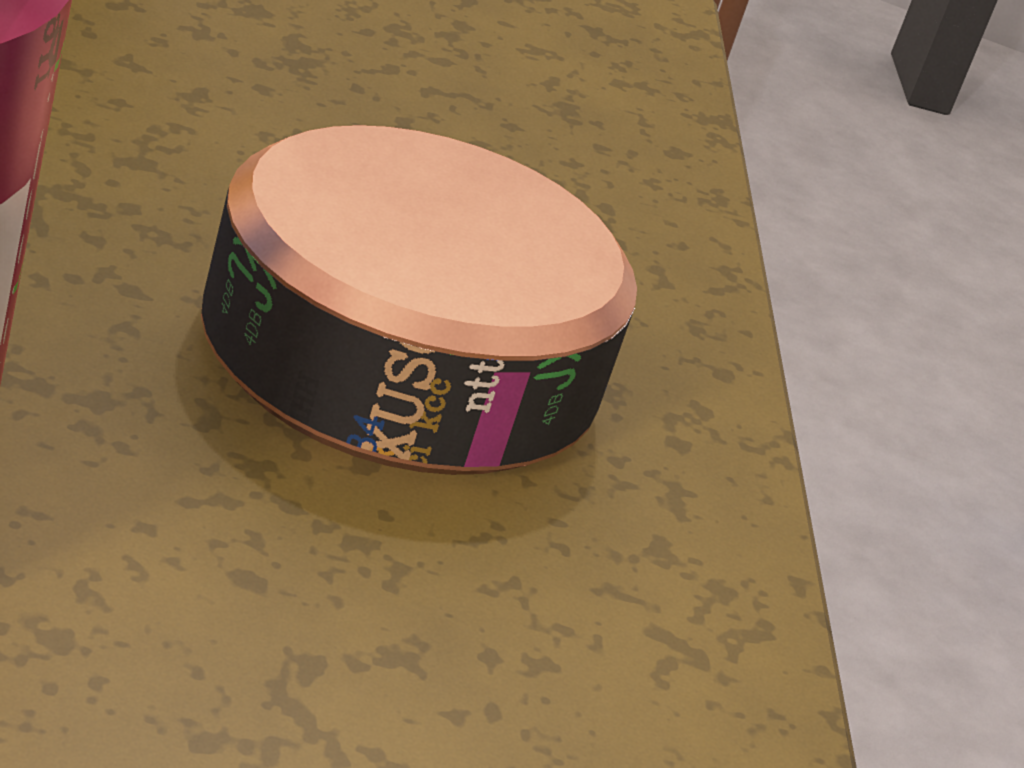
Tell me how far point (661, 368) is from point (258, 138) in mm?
116

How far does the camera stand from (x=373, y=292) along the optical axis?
41.7 cm

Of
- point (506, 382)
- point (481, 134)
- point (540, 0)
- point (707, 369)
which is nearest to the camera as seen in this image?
point (506, 382)

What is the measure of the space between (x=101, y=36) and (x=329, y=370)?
174mm

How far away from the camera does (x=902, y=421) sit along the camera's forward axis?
84.52 inches

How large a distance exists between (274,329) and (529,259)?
5.5 cm

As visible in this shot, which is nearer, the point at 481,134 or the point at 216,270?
the point at 216,270

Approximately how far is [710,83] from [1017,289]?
189.6 centimetres

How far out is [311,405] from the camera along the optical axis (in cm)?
42.6

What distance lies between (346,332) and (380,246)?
24 mm

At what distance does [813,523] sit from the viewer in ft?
6.398

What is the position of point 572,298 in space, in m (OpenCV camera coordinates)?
(0.012, -0.017, 0.436)

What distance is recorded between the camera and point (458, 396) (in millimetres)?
422

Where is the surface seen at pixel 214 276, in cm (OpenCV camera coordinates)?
(-5.9, -2.1, 44.4)

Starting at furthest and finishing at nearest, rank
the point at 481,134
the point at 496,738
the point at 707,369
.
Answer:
the point at 481,134 > the point at 707,369 > the point at 496,738

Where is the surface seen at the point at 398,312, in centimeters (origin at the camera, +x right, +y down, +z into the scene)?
(-2.1, -1.3, 41.5)

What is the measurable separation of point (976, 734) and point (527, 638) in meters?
1.423

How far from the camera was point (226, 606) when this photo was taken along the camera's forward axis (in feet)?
1.262

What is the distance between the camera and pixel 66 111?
0.519 m

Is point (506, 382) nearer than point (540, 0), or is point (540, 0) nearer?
point (506, 382)

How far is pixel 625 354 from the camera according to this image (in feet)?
1.628

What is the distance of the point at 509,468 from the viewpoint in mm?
439
